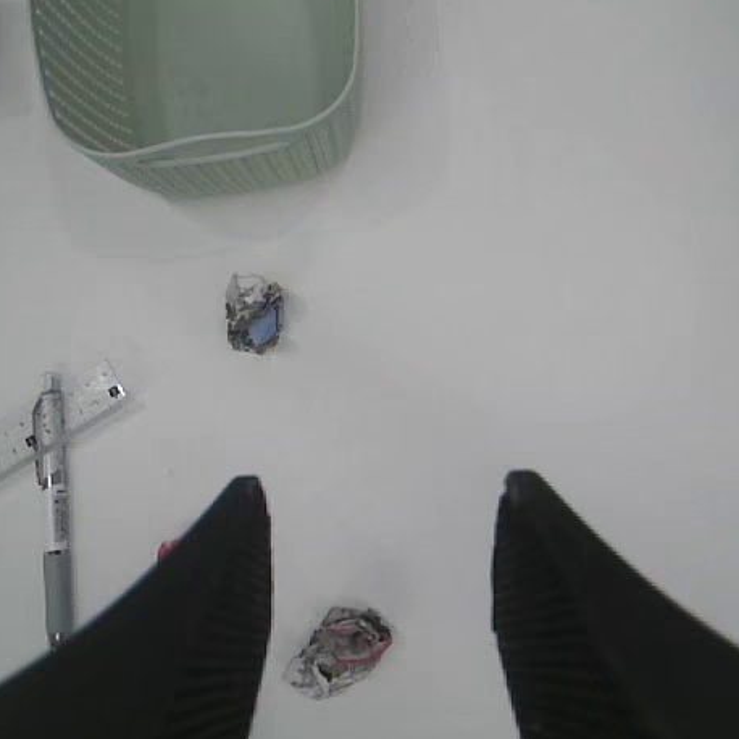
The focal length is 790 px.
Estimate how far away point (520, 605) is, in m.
0.102
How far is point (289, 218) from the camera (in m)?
0.448
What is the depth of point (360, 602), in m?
0.404
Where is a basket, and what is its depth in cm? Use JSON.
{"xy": [192, 83], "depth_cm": 46.8}
